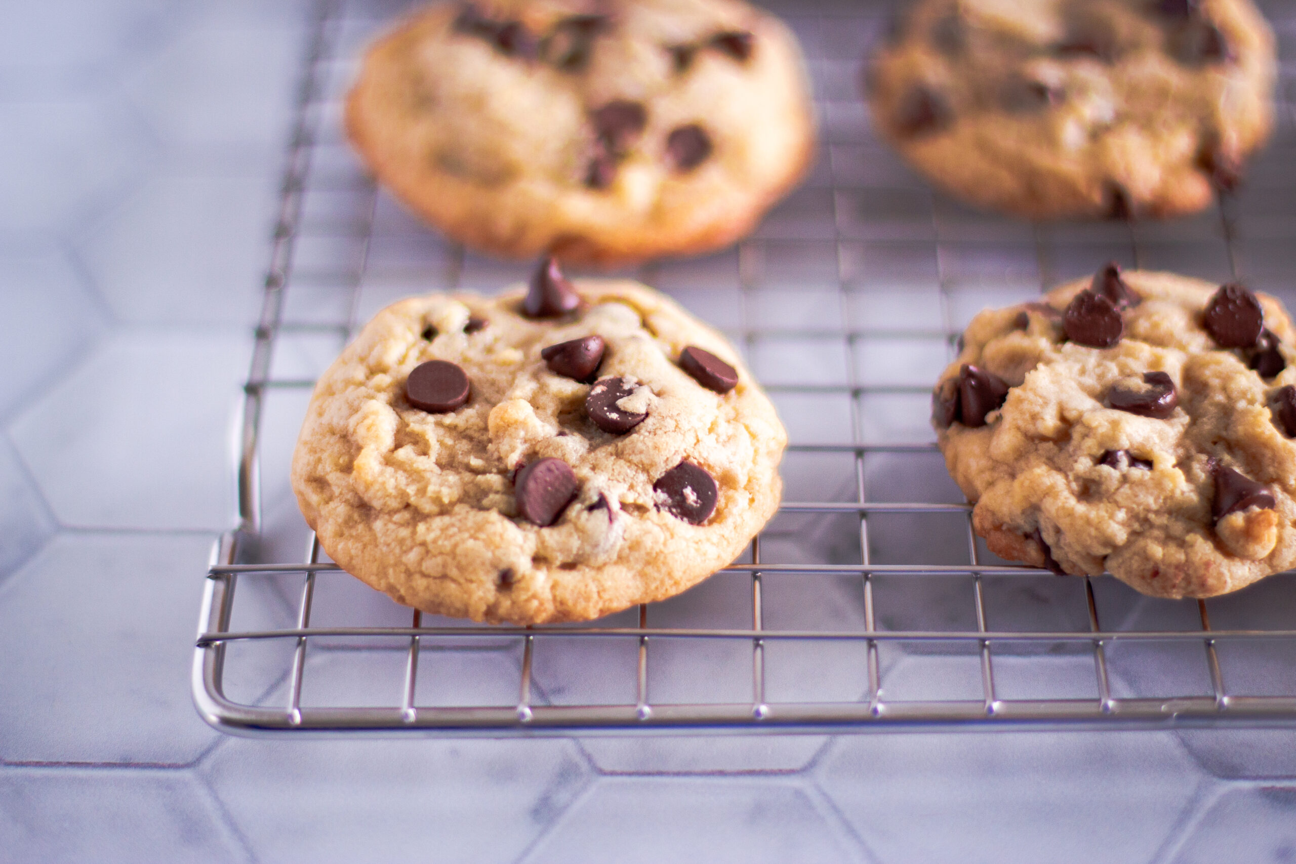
Question: Camera-to-surface at column 376, row 514 range? In cm, please. No need to be exact.
Answer: ~20cm

Question: how far away is the cookie on wire rack at column 537, row 452 from the camera in this shot
In cm, please. No need to be exact.
Answer: ~20cm

Question: In this picture, how far from the camera is the surface at column 487, row 445? In cm, please. No need to be exact.
Answer: ~21cm

Question: Say the depth of the surface at column 1072, row 677. In cm, please. No need to be exact.
Answer: ~22cm

Question: How far does the surface at column 1039, row 544 lie from the point of view of this shot? In cm, please. No need to be exact.
Answer: ~21cm

